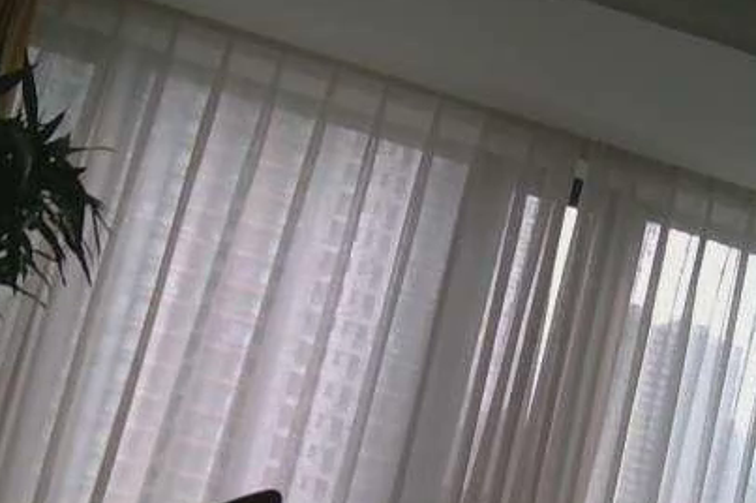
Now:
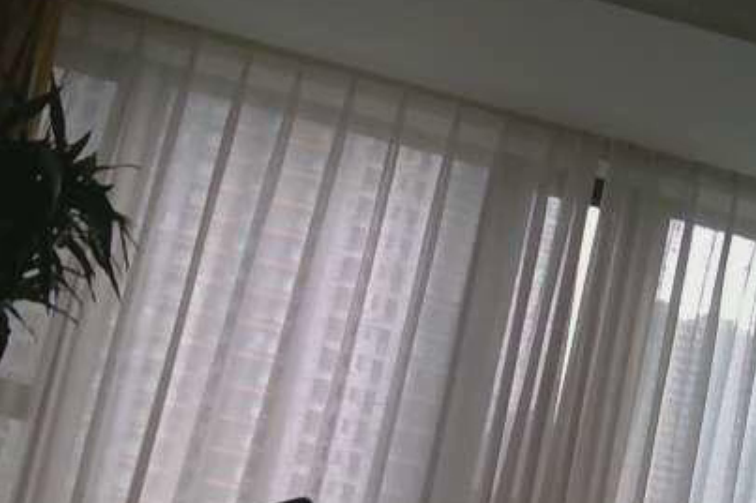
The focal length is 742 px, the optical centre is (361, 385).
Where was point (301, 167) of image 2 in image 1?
[279, 159]
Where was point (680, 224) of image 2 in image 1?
[656, 227]
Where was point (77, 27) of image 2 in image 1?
[55, 5]
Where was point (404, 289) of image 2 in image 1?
[380, 285]
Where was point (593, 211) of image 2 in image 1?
[570, 211]
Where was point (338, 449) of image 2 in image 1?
[311, 443]
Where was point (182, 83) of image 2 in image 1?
[161, 67]
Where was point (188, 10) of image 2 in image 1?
out of view
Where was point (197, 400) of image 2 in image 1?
[168, 390]
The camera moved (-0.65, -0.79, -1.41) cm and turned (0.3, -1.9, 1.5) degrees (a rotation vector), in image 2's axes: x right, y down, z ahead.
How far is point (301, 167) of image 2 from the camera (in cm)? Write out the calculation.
In image 1: (279, 159)
Lens distortion: small
Without the rotation = (279, 159) rotated by (-0.3, 1.9, -1.5) degrees = (298, 166)
Disparity in x = 298 - 301 = -3 px, too small to triangulate
Depth by eye ≈ 257.1 cm
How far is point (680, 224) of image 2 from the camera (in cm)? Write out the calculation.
In image 1: (656, 227)
Lens distortion: small
Without the rotation = (656, 227) rotated by (-0.3, 1.9, -1.5) degrees = (680, 221)
Disparity in y = 221 - 224 = -3 px, too small to triangulate
Depth by eye ≈ 271.4 cm
